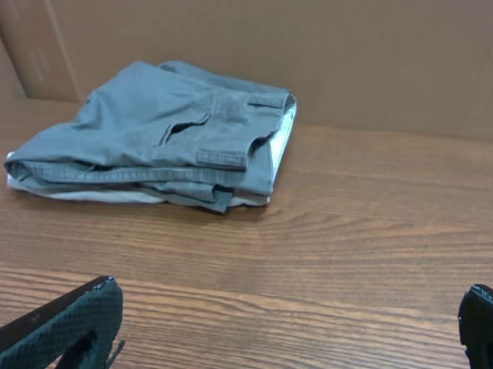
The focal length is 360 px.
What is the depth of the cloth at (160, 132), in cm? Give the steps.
True size ≈ 26.9 cm
Edges: (56, 125), (285, 142)
Apparent size = sqrt((285 - 56)^2 + (142 - 125)^2) = 230 px
Distance = focal length * true size / apparent size = 360 * 26.9 / 230 = 42.1 cm
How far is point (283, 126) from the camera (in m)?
0.45
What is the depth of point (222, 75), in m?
0.58
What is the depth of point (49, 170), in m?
0.35
